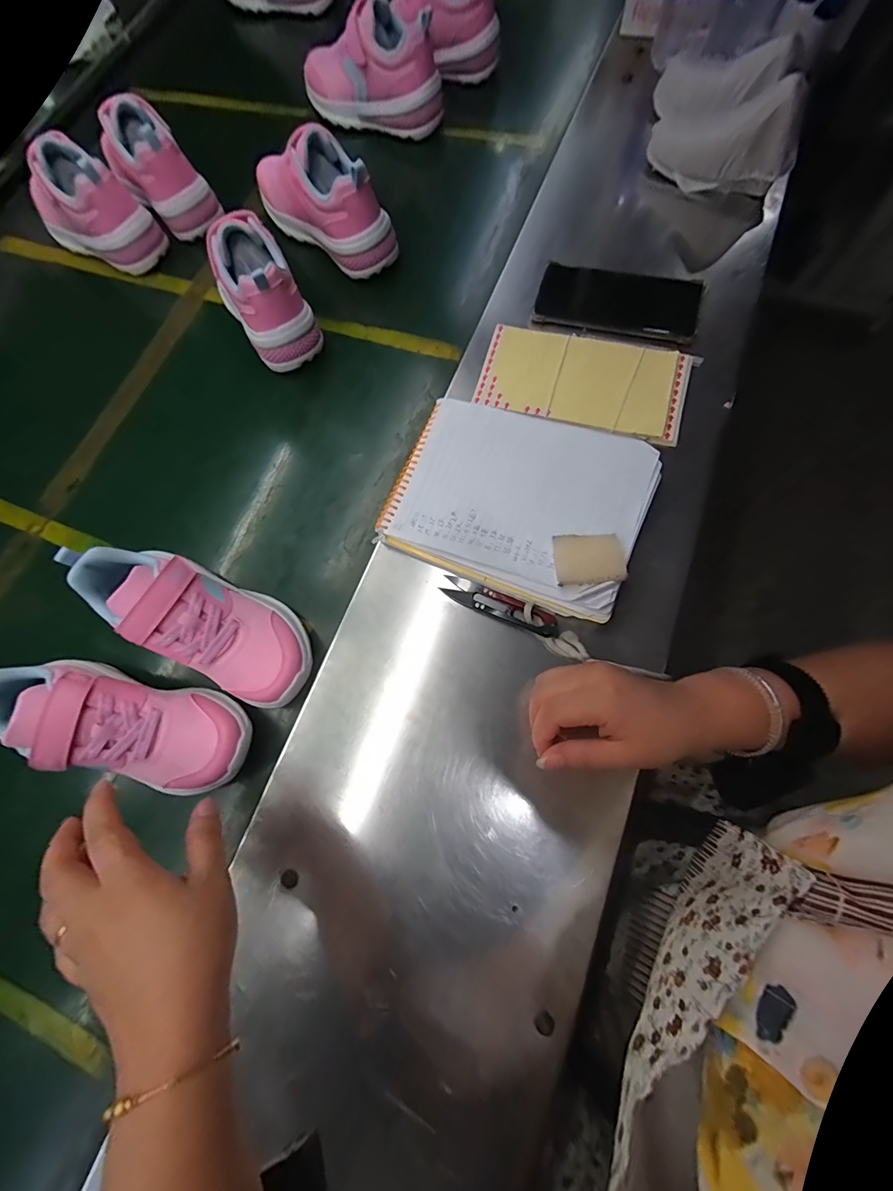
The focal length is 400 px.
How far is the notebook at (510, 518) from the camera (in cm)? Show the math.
Opposite edges: (410, 456), (637, 540)
Physical span across the line of sight ≈ 21.4 cm
Span in pixels = √((637 − 410)² + (540 − 456)²) = 242 px
Distance from the camera = focal length × physical span ÷ span in pixels = 400 × 21.4 ÷ 242 = 35.4 cm
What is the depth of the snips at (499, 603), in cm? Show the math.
Opposite edges: (441, 587), (558, 634)
Physical span across the line of sight ≈ 10.7 cm
Span in pixels = √((558 − 441)² + (634 − 587)²) = 126 px
Distance from the camera = focal length × physical span ÷ span in pixels = 400 × 10.7 ÷ 126 = 34.0 cm
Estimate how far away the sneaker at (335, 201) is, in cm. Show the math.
Opposite edges: (288, 140), (393, 263)
Physical span across the line of sight ≈ 18.8 cm
Span in pixels = √((393 − 288)² + (263 − 140)²) = 162 px
Distance from the camera = focal length × physical span ÷ span in pixels = 400 × 18.8 ÷ 162 = 46.4 cm
